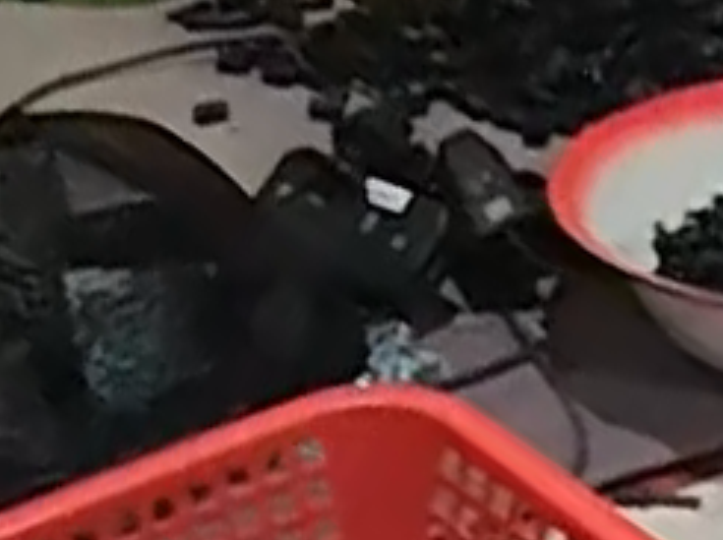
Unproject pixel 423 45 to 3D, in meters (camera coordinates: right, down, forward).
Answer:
(0.033, -0.121, 0.982)

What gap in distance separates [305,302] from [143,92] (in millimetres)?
307

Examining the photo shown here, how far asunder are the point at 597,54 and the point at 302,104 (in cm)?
16.0

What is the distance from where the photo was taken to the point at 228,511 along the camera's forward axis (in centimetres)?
55.4

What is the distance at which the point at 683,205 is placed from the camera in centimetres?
79.1

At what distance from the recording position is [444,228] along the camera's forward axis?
757mm

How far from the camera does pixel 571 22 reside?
97.2 cm

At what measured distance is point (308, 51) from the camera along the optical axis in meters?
1.03

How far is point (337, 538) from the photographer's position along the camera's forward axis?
22.55 inches

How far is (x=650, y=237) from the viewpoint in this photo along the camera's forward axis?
780 millimetres

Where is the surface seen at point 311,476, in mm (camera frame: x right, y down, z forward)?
(-16, 66, 567)

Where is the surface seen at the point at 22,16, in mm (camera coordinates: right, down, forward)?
(-206, -154, 1095)

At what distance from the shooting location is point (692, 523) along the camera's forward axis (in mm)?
631

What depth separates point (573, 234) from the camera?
0.74m

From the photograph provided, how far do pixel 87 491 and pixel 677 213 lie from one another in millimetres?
355
